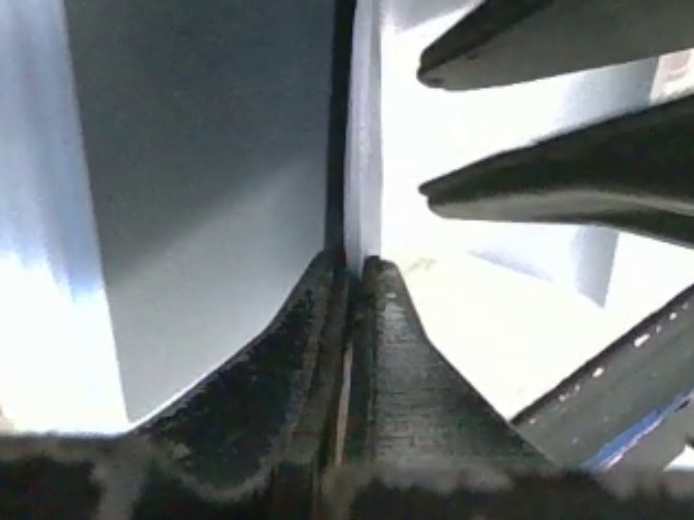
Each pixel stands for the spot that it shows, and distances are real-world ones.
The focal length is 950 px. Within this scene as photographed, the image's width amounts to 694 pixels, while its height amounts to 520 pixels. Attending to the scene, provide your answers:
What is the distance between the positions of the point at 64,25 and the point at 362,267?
0.169ft

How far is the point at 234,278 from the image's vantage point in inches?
6.62

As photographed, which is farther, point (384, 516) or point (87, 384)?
point (87, 384)

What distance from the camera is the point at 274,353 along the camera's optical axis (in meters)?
0.104

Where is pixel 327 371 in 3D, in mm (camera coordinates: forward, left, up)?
(98, 2, -11)

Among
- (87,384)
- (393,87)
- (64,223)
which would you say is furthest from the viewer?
(393,87)

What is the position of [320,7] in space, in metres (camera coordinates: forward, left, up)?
(0.148, 0.004, 0.040)

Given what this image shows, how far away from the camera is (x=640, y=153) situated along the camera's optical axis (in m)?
0.115

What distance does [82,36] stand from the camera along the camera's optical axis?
11.6 centimetres

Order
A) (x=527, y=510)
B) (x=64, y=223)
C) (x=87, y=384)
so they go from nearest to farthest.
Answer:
(x=527, y=510), (x=64, y=223), (x=87, y=384)

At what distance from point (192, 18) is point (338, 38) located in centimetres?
3.4

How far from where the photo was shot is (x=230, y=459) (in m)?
0.076

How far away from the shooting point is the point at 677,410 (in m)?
0.393

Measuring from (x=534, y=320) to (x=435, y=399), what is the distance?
0.662 ft

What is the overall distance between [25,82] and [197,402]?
0.052m

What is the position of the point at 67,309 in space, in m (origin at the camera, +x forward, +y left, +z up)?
(0.144, 0.041, -0.007)

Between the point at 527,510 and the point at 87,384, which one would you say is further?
the point at 87,384

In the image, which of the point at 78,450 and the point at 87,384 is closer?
the point at 78,450

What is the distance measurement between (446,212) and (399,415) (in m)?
0.071

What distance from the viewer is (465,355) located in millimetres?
276

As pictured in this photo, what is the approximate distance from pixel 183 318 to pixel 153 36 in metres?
0.054

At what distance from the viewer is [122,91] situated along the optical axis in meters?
0.126

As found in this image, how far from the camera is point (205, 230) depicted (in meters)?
0.156
